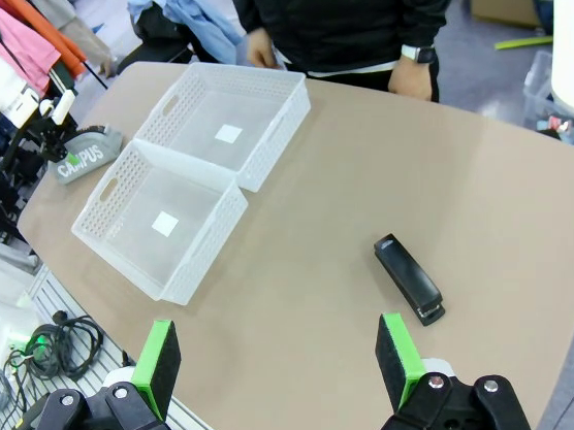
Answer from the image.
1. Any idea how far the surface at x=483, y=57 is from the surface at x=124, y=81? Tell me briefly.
About 69.4 inches apart.
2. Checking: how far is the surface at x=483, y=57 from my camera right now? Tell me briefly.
The depth is 67.2 inches.
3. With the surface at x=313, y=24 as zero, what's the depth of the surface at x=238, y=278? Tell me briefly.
I'd say -4.3 inches.
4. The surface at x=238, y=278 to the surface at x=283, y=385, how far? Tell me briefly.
Somewhere around 6.7 inches.
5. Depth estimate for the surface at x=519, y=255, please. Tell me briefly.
16.5 inches.
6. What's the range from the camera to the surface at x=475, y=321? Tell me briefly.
Around 15.9 inches.
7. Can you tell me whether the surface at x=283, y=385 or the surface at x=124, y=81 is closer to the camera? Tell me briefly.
Going with the surface at x=283, y=385.
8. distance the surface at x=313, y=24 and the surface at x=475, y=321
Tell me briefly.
That's roughly 22.9 inches.
